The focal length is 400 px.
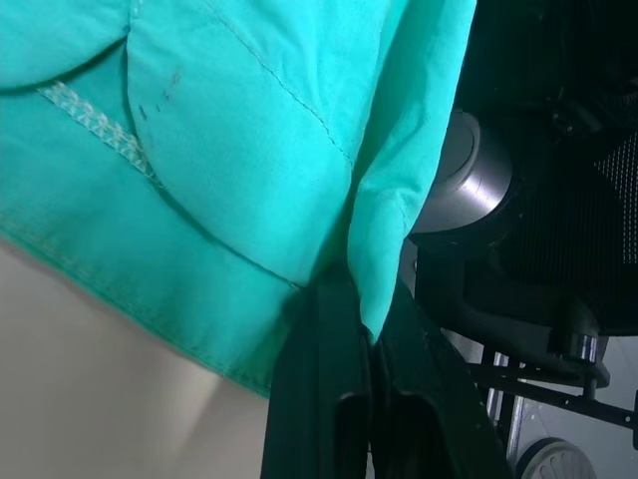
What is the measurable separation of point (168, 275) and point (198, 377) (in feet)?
0.077

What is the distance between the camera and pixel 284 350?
6.5 cm

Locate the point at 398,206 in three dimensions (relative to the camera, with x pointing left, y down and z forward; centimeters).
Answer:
(-1.5, -0.7, 7.6)

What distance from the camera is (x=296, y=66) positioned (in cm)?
8.3

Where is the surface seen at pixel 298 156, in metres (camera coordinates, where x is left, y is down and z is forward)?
(0.005, -0.019, 0.088)

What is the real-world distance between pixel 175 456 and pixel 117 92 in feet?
0.256

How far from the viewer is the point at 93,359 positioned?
7.9 centimetres

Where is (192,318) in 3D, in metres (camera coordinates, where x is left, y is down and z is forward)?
(0.026, 0.016, 0.082)

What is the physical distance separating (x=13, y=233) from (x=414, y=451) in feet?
0.256

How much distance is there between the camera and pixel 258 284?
0.088 metres

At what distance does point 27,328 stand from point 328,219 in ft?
0.213

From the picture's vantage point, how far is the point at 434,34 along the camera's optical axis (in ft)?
0.276

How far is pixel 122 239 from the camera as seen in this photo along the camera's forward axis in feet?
0.256

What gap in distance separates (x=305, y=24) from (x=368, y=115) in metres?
0.025

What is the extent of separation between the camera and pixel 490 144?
0.246 metres

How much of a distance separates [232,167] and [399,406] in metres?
0.054

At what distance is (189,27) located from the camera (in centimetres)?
8.0

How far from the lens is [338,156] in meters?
0.093
